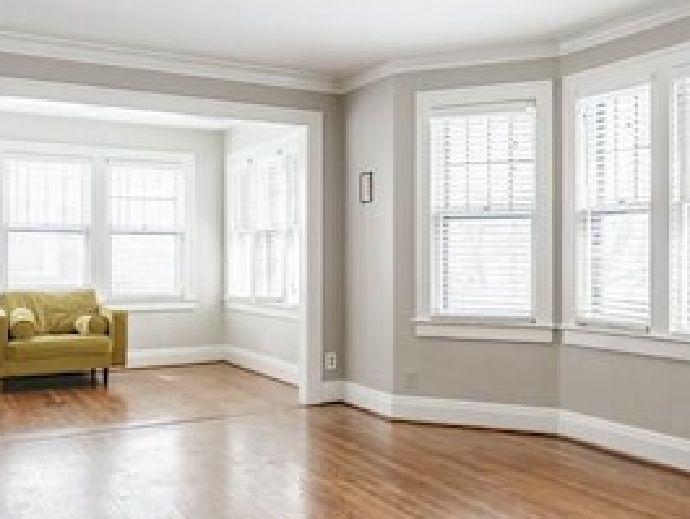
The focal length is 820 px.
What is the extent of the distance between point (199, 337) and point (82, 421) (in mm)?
3104

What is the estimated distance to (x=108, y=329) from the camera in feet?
26.6

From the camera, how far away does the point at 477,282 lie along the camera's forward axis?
5630 millimetres

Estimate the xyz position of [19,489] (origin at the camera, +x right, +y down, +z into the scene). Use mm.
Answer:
(-1630, 1181, 4598)

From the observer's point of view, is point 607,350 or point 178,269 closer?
point 607,350

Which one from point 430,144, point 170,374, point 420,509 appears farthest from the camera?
point 170,374

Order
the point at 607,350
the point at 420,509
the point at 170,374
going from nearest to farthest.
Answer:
the point at 420,509 < the point at 607,350 < the point at 170,374

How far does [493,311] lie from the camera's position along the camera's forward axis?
219 inches

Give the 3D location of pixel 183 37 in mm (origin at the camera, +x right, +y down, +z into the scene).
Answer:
(-1004, -1438, 5590)

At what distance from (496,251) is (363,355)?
1471 mm

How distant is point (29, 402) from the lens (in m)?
7.20

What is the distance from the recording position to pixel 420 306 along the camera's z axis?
5.86 metres

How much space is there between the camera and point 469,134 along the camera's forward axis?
565cm

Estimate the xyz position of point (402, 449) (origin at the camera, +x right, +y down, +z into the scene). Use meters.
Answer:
(0.37, 1.17, 5.07)

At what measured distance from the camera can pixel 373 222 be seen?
20.4ft

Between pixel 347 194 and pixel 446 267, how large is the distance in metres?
1.23

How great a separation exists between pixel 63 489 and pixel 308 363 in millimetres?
2378

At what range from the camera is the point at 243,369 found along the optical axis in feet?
29.1

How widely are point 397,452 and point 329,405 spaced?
1.62 metres

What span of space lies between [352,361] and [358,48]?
2.42m

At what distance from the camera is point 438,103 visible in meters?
5.73

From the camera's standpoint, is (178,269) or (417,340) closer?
(417,340)

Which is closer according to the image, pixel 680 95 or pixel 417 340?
pixel 680 95
